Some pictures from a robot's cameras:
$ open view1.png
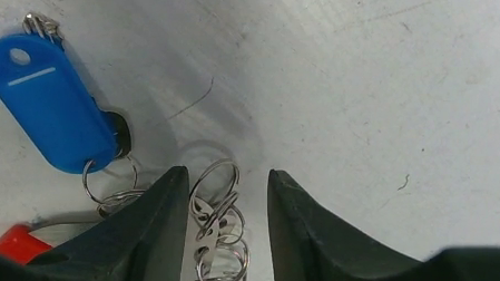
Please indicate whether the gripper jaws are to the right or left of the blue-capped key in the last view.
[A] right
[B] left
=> A
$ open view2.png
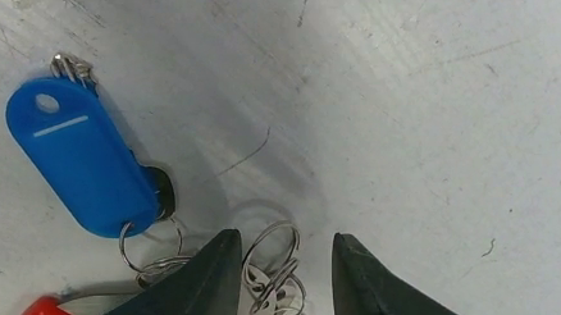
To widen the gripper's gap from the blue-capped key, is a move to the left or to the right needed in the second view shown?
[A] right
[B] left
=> A
